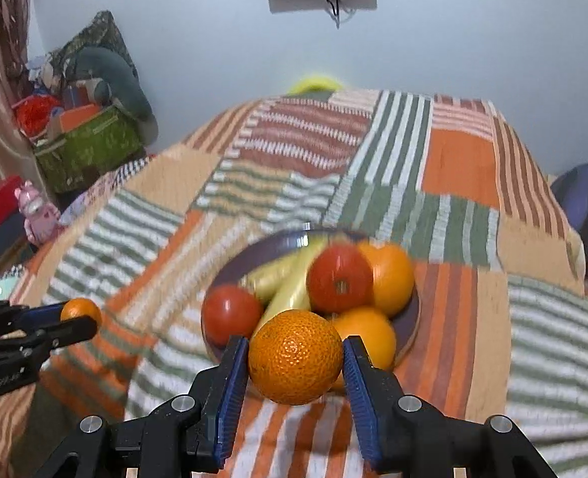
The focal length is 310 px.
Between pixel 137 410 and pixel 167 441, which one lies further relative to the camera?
pixel 137 410

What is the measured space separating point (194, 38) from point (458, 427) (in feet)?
4.96

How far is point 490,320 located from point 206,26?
1.43m

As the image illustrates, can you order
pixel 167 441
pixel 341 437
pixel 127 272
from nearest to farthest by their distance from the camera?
1. pixel 167 441
2. pixel 341 437
3. pixel 127 272

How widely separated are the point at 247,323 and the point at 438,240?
238 millimetres

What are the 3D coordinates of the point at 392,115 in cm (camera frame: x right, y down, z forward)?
(17.4, -22.4, 50.6)

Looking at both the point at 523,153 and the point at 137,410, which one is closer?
the point at 137,410

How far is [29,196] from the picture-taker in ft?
2.25

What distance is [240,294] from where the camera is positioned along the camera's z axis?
240 millimetres

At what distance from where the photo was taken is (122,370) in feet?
0.79

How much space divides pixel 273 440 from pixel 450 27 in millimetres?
1305

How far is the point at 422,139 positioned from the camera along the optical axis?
1.499 feet

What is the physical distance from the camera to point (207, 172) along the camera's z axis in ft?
1.51

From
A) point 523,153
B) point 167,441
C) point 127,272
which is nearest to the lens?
point 167,441

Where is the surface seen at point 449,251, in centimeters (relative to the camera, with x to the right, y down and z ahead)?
(17.4, 1.1, 31.8)

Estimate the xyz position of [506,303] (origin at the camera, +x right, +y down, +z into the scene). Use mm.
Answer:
(199, 55, 237)

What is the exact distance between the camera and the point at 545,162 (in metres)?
1.04

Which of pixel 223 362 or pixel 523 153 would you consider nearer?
pixel 223 362

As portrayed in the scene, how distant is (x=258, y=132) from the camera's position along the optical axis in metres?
0.49

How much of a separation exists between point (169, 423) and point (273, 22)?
4.396 feet

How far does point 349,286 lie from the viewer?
0.19 m

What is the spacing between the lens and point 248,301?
23.8cm

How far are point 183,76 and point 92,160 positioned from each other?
575 millimetres
